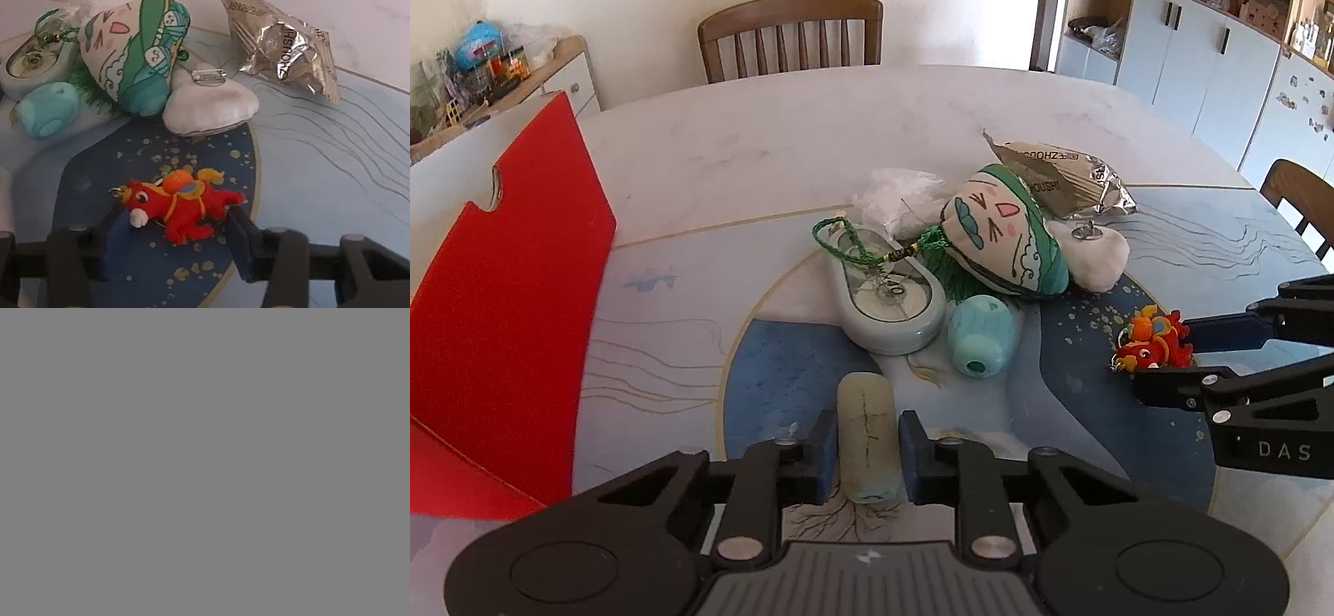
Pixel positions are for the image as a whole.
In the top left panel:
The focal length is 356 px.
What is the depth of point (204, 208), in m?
0.144
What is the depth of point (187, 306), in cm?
14.3
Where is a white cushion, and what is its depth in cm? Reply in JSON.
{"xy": [211, 104], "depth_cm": 18.4}
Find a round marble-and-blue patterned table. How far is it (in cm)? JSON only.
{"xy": [402, 140], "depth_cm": 20.5}
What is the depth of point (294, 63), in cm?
20.9
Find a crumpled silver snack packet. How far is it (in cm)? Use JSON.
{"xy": [283, 44], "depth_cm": 20.4}
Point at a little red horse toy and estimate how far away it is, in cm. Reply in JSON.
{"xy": [183, 209], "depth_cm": 14.3}
